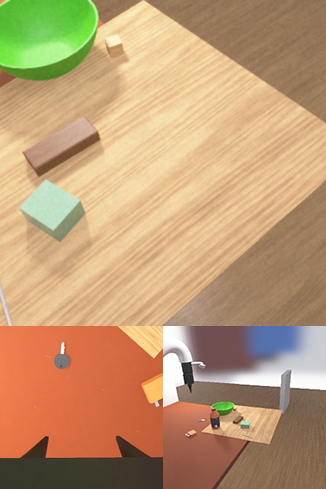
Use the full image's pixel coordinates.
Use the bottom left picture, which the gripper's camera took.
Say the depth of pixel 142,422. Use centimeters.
The depth is 43.0 cm.
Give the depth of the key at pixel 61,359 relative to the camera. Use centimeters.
Depth: 36.1 cm.
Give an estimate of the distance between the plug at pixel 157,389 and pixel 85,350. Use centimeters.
Close to 15.3 cm.
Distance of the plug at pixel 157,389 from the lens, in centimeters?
Estimated at 38.6 cm.
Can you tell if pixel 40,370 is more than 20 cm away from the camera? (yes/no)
Yes
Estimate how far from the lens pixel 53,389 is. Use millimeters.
The depth is 385 mm.
